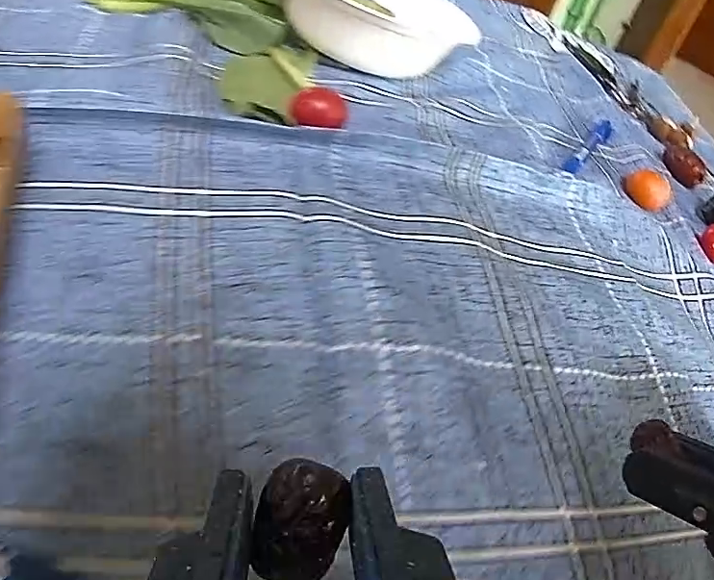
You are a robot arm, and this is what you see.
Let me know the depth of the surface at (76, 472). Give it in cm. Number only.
16.7
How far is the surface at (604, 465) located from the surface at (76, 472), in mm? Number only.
212
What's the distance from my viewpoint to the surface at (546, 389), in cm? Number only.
25.5
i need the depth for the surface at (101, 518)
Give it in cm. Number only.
16.0
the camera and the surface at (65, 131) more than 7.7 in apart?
yes
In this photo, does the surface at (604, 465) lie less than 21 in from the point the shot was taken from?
yes
